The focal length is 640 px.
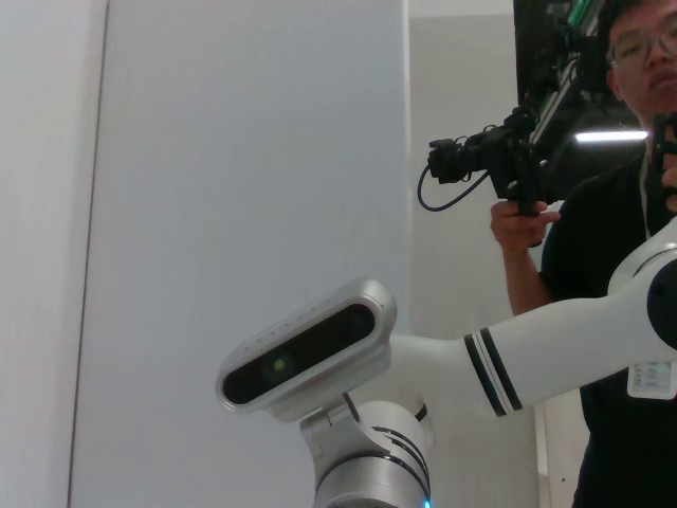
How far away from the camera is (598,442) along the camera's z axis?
37.05 inches

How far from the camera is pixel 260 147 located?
79.2 centimetres

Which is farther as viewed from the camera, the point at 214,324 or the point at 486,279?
the point at 486,279

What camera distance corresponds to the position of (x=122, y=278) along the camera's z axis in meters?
0.779

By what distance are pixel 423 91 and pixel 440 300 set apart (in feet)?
1.860

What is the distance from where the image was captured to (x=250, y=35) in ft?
2.681

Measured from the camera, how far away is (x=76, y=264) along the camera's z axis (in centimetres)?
76.6

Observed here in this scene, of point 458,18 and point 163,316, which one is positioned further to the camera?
point 458,18

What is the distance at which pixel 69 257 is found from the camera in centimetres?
74.8

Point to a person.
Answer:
(603, 189)

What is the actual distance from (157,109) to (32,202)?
8.45 inches

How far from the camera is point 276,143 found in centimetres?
79.2

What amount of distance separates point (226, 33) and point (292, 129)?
154mm

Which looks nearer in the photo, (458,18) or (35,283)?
(35,283)

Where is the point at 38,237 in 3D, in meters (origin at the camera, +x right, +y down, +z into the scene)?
(-0.308, -0.020, 0.684)

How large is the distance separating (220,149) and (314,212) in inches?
5.62

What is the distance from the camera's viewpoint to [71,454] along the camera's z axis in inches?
29.21

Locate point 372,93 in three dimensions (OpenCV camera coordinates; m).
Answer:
(0.051, -0.201, 0.795)
